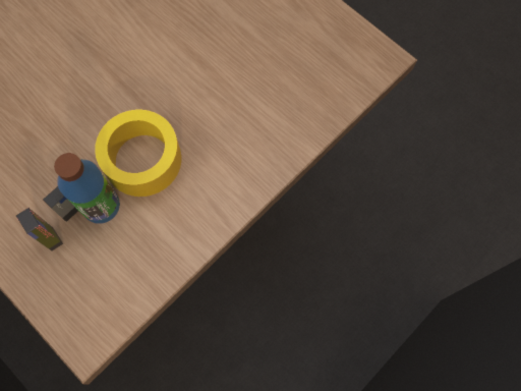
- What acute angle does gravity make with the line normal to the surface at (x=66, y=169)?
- About 0°.
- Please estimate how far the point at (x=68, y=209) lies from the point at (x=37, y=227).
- About 3 in.
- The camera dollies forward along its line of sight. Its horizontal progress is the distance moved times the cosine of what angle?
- About 71°.
